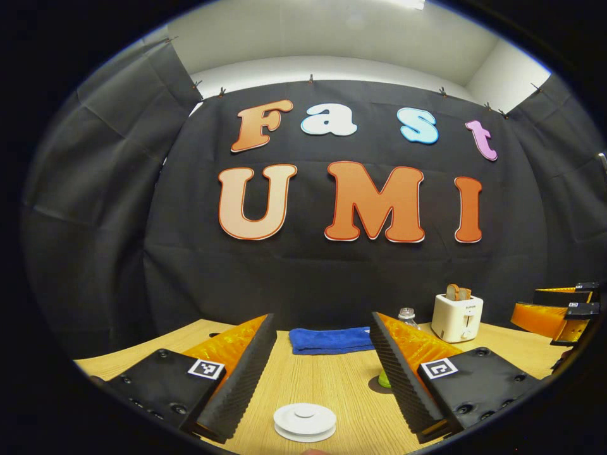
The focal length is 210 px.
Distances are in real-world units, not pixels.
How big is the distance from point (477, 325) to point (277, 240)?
2.384ft

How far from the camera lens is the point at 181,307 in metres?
0.652

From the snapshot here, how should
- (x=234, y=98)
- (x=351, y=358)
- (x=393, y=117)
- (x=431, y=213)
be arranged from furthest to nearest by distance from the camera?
(x=234, y=98)
(x=393, y=117)
(x=431, y=213)
(x=351, y=358)

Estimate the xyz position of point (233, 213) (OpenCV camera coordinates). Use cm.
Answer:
(-25.8, -6.0, 71.4)

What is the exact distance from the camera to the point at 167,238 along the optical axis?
0.659 metres

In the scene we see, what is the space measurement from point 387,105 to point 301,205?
66.2 centimetres

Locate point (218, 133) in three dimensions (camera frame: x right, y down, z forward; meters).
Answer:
(-0.403, -0.490, 0.787)

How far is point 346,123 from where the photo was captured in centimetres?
71.1

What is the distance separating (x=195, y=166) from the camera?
2.441ft

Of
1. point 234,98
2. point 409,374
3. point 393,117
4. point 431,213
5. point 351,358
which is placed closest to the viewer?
point 409,374

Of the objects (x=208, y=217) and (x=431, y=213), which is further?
(x=208, y=217)

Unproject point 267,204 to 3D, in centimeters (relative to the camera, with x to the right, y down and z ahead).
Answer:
(-13.0, -9.3, 70.7)

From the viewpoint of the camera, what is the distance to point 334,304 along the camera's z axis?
633 mm

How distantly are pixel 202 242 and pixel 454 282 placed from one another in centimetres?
95.1

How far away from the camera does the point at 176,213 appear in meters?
0.688

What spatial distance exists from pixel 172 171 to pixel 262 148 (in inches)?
15.62

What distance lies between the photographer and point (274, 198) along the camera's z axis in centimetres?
70.0

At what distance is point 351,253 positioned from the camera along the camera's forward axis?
640mm

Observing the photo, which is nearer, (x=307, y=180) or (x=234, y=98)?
(x=307, y=180)

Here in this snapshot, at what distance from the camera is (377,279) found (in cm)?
61.3

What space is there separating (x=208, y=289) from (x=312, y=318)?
0.413 metres

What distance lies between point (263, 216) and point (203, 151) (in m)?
0.459

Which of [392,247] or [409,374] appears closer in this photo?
[409,374]
